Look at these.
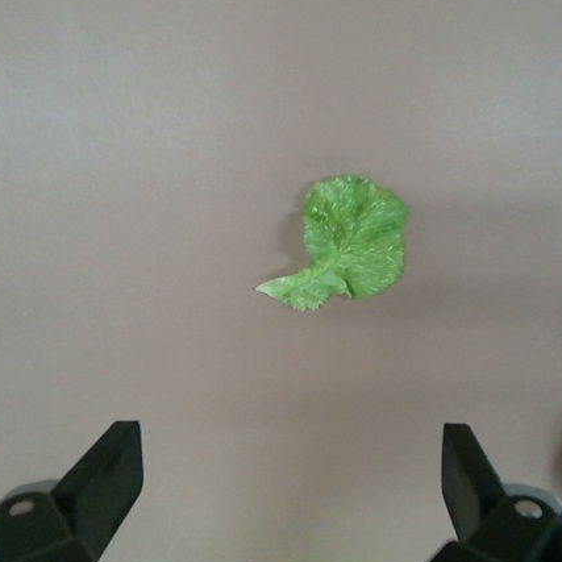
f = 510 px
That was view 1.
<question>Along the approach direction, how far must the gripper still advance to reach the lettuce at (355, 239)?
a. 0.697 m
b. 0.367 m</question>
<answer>b</answer>
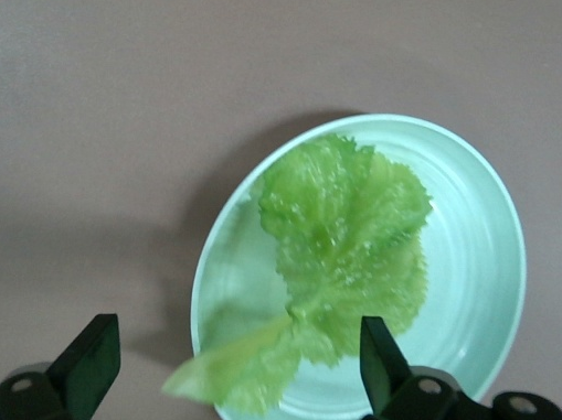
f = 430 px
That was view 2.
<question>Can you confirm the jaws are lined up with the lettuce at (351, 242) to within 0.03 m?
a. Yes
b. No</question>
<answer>b</answer>
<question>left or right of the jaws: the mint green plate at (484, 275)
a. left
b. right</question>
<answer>b</answer>
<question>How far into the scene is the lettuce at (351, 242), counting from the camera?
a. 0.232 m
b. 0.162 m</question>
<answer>a</answer>
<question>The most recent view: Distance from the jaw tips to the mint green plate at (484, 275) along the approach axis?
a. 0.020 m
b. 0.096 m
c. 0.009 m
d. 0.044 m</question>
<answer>b</answer>
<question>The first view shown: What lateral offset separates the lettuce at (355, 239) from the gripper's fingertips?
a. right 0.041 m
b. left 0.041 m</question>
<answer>a</answer>
